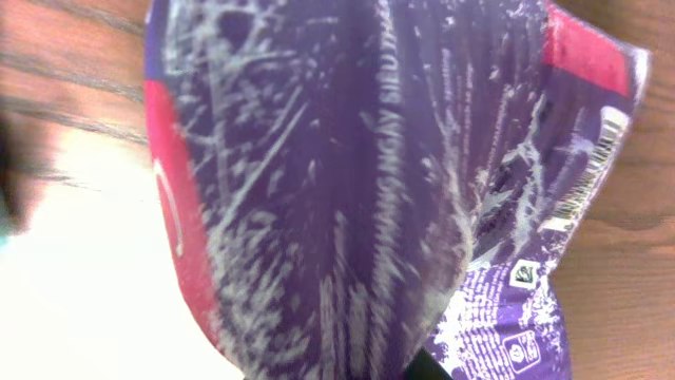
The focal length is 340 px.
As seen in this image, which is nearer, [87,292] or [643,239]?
[87,292]

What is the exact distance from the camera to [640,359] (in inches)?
9.26

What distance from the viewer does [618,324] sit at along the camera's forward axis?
21.5 centimetres

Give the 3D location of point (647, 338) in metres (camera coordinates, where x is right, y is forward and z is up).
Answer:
(0.212, 0.230, -0.102)

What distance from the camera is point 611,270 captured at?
0.646 ft

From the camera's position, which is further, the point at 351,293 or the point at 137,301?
the point at 137,301

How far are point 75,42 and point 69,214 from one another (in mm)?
48

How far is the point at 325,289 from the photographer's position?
0.059 meters

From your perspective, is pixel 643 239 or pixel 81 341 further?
pixel 643 239

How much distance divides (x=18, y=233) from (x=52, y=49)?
53 mm

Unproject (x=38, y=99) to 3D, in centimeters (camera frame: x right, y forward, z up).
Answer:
(-7.9, 9.0, 2.4)

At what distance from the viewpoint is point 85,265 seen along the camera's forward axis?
105 millimetres

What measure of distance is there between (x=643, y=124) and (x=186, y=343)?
23.5cm

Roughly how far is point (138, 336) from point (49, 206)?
0.051 m

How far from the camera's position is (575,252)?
0.597 feet

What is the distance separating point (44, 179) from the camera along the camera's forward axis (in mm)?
96

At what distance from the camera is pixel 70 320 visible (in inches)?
4.23
